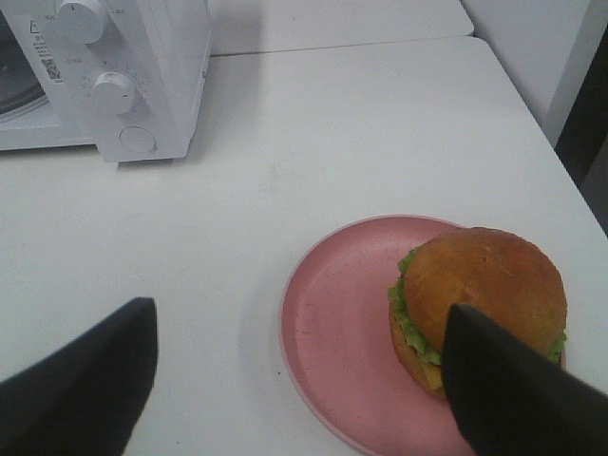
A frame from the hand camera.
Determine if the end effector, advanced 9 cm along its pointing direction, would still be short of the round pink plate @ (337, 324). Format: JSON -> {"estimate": true}
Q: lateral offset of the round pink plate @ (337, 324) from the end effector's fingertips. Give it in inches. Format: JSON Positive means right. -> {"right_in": 1.2}
